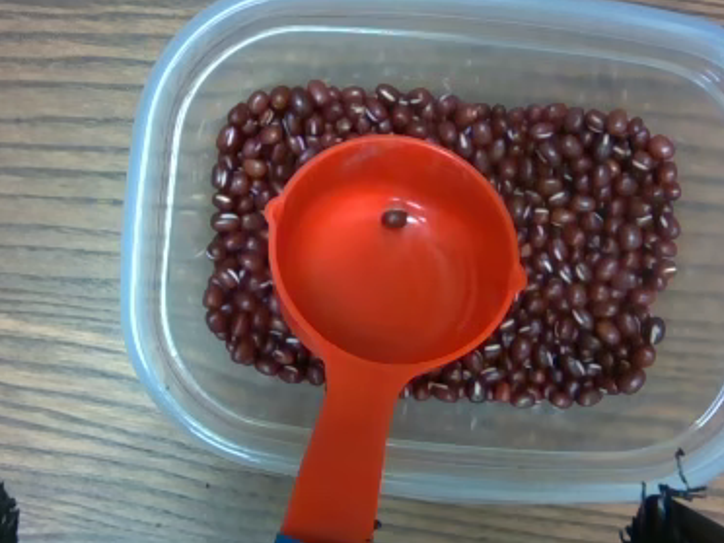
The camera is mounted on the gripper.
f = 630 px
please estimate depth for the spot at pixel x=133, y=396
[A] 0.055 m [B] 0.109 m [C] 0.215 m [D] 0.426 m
C
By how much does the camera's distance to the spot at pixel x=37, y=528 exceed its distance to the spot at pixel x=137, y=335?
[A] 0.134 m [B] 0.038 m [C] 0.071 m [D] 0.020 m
C
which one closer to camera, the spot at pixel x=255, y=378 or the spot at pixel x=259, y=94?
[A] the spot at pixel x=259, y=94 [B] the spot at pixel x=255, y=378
A
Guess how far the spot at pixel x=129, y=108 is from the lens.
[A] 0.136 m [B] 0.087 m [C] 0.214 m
C
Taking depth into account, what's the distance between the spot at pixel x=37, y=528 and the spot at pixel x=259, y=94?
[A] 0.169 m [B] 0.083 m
A
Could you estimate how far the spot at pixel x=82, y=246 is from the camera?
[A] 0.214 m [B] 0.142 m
A
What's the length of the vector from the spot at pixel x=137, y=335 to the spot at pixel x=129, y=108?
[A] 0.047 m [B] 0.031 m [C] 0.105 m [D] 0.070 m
C
